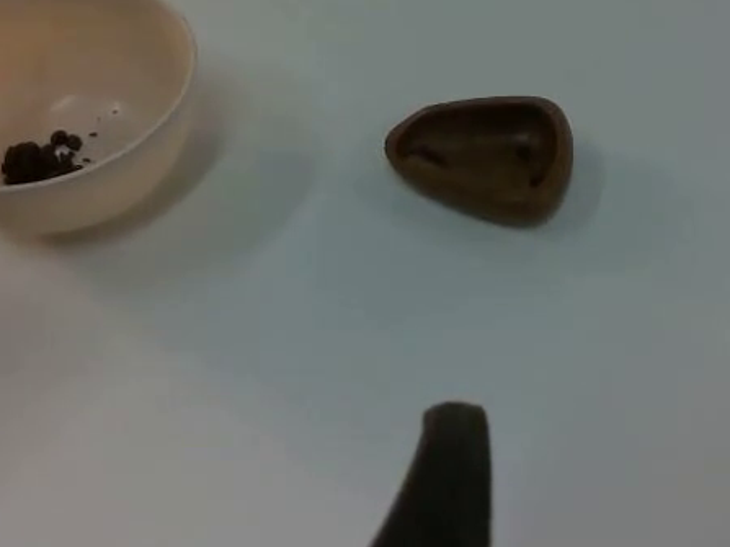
<question>After turning this image 90 degrees to the right, is the cup in the top or bottom half?</question>
<answer>Bottom</answer>
<question>Which side of the image centre is crowded by the bowl at (43,100), right or left?</question>
<answer>Left</answer>
<question>If the bowl at (43,100) were pushed to the left in the image, would it end up nearer the photo's centre?</question>
<answer>No</answer>
<question>With the gripper at the image centre, which of its sides is more likely to bump the cup, left or right?</question>
<answer>Right</answer>
